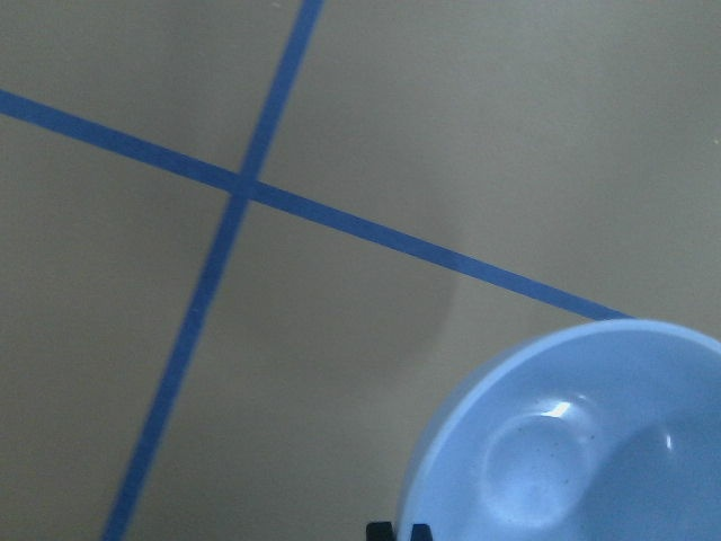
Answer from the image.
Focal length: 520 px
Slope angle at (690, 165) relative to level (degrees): 0
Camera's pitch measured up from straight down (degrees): 16
